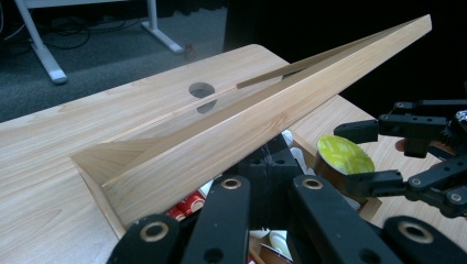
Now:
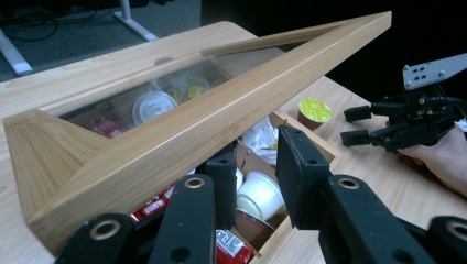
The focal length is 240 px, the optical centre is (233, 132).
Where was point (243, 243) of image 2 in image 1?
out of view
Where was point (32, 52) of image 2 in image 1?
[66, 59]
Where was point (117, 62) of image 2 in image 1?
[154, 86]
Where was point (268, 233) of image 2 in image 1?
out of view
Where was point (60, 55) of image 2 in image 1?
[90, 63]
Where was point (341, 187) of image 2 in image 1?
on the gripper
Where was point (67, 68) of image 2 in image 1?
[110, 92]
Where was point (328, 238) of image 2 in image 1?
on the gripper
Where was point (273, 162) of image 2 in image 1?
hidden
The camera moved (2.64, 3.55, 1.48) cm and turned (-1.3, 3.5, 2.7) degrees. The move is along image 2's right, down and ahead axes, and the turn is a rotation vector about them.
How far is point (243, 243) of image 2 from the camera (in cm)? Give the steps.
Match in image 1: out of view, so can't triangulate
Depth by eye ~ 17.8 cm
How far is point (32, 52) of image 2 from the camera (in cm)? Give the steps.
Match in image 1: (66, 59)
Lens distortion: small
With the camera's turn undone = (66, 59) rotated by (1.3, -3.5, -2.7) degrees = (38, 58)
Disparity in x = 38 - 32 = 6 px, too small to triangulate
Depth by eye ~ 143.2 cm
